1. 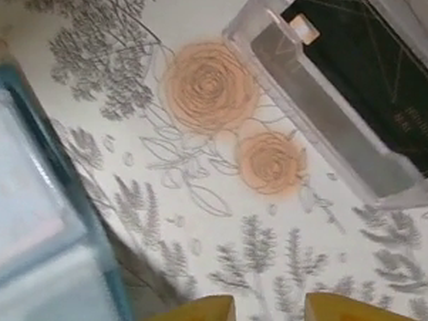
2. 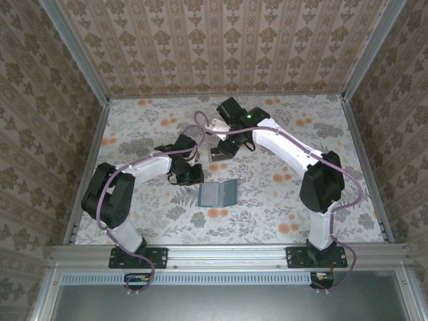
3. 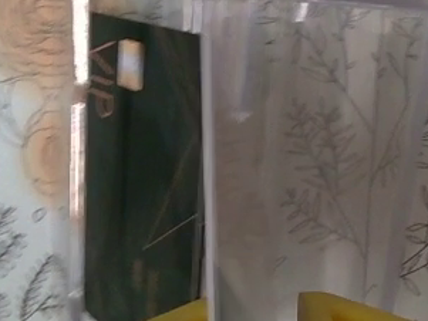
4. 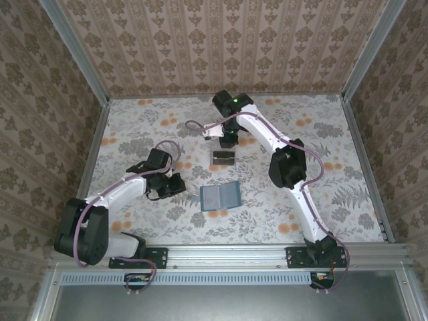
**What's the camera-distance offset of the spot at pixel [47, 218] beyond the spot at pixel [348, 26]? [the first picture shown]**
1.7 inches

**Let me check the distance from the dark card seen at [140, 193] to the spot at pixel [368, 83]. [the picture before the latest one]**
2.8 inches

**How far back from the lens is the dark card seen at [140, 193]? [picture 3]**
6.0 inches

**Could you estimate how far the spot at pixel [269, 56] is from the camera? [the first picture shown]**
9.0 inches

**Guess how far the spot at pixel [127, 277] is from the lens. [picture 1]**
9.9 inches

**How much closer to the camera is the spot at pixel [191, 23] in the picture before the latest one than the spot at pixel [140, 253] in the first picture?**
3.9 inches

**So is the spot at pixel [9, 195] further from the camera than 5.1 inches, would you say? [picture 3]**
yes

